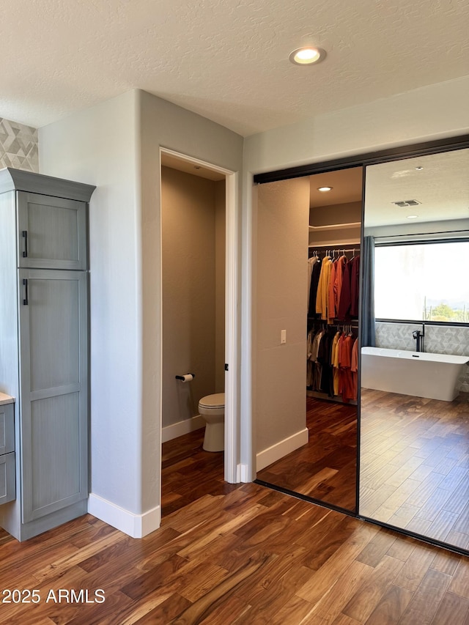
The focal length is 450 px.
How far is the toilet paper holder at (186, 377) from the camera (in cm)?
434.0
